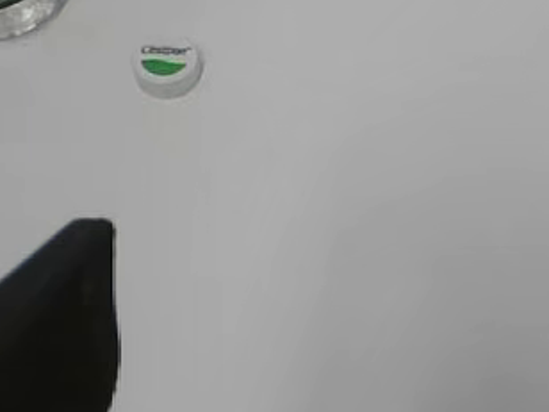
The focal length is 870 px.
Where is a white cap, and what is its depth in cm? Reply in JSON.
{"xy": [164, 66], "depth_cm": 41.1}
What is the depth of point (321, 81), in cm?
42.7
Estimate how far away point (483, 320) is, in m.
0.364
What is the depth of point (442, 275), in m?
0.373
